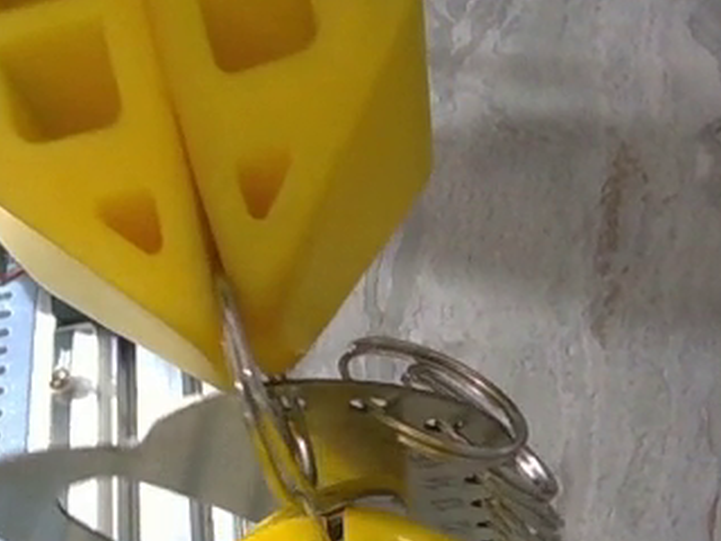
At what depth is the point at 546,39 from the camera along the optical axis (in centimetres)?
51.8

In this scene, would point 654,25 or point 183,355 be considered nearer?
point 183,355

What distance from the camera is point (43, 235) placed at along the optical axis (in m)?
0.076

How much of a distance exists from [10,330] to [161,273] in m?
0.377

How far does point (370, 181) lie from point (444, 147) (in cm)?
39.6

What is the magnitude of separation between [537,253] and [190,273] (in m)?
0.365

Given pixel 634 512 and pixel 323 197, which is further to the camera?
pixel 634 512

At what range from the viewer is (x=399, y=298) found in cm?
41.7

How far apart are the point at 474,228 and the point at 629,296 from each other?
8.0 cm

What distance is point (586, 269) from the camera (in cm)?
42.0

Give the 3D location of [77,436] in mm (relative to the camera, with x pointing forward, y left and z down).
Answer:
(384, 124, 72)

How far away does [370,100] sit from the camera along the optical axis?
78 millimetres

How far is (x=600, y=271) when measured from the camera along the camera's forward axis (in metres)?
0.419

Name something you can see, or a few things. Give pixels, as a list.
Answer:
- smaller ring [440, 370]
- keyring [255, 386]
- keys [485, 503]

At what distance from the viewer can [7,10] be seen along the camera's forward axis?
84mm

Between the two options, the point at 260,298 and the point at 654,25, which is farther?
the point at 654,25

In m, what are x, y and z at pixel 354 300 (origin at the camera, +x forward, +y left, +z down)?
(0.418, 0.003, 0.014)

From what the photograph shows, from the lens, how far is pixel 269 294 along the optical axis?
76mm
